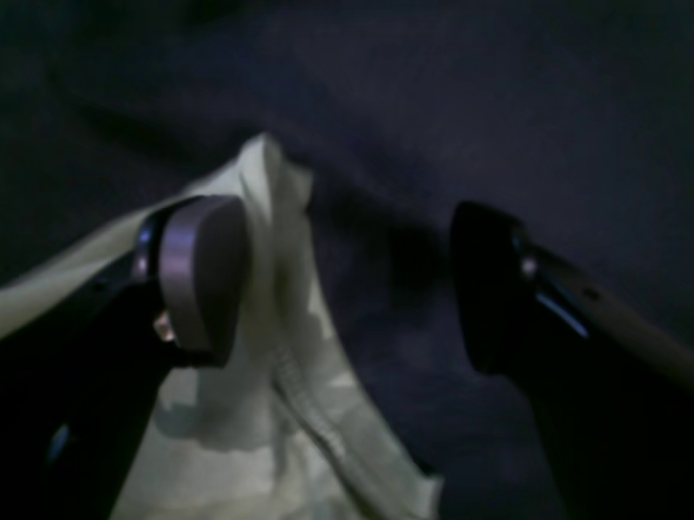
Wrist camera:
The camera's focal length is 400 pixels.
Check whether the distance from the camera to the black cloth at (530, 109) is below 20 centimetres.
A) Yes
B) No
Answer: A) Yes
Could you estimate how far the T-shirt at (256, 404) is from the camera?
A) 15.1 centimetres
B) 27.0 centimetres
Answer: A) 15.1 centimetres
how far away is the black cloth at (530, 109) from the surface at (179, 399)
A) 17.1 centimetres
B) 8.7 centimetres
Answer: A) 17.1 centimetres
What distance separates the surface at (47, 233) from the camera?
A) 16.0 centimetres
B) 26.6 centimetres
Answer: A) 16.0 centimetres
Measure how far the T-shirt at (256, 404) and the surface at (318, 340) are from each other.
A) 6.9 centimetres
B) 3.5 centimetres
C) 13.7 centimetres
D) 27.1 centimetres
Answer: B) 3.5 centimetres
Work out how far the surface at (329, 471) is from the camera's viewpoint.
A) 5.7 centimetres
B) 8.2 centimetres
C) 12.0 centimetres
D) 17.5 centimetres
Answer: D) 17.5 centimetres
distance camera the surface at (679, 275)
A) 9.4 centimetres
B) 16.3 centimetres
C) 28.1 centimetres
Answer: B) 16.3 centimetres
